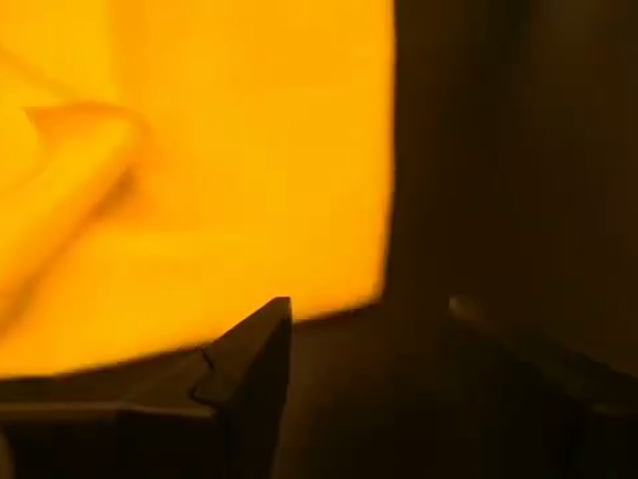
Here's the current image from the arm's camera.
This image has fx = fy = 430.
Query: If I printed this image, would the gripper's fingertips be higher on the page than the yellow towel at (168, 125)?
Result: no
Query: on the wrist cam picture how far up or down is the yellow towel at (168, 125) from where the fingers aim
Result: up: 1.5 in
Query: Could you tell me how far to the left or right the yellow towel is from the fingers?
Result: left: 3.7 in
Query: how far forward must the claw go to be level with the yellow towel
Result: 5.2 in
